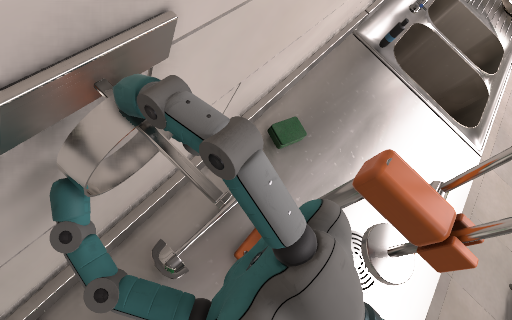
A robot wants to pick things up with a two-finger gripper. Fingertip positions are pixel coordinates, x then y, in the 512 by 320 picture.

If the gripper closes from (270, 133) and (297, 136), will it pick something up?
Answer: No

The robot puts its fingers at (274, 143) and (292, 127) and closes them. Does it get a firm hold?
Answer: No

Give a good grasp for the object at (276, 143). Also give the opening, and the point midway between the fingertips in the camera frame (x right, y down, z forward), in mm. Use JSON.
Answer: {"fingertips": [[282, 119], [300, 145]], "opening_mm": 90, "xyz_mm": [101, -78, 928]}

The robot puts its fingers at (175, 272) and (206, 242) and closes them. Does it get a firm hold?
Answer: No

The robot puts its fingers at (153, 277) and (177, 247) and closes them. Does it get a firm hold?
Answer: Yes

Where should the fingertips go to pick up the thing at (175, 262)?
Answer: [[154, 274], [177, 252]]

